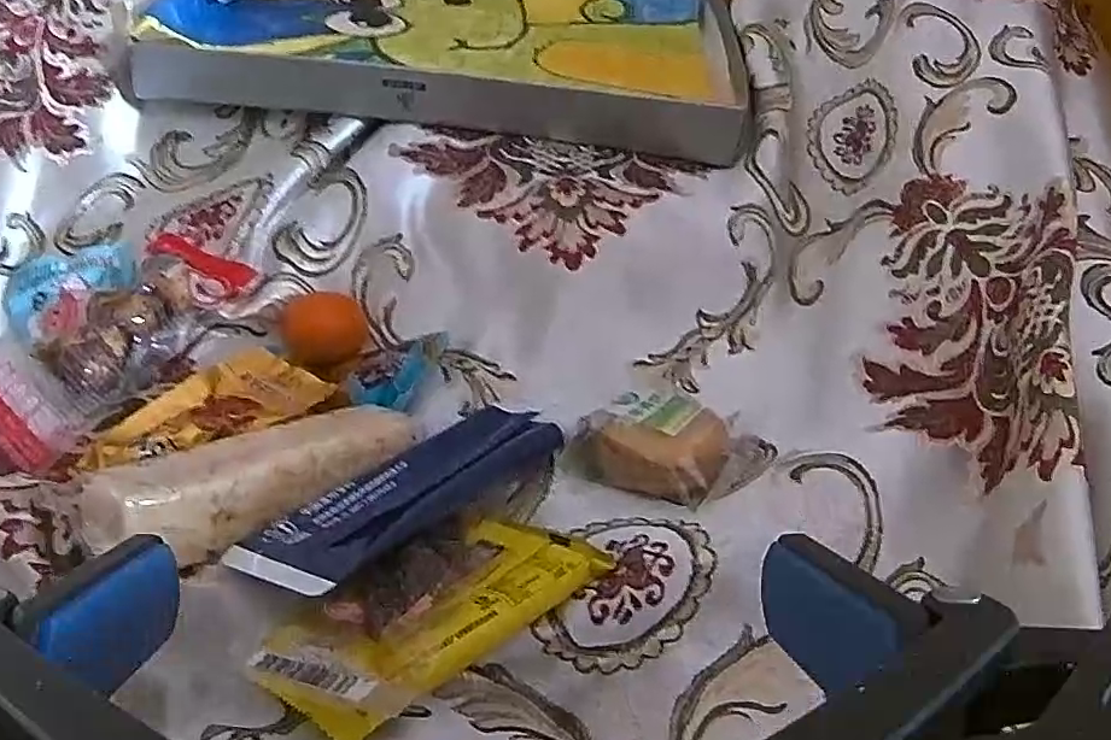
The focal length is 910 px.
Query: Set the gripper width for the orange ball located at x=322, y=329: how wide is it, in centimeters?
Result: 3.8 cm
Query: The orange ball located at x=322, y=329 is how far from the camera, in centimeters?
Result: 40.0 cm
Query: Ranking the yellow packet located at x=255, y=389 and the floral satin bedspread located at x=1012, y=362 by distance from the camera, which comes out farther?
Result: the yellow packet
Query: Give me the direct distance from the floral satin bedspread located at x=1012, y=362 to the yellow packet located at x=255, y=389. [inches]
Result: 12.2 in
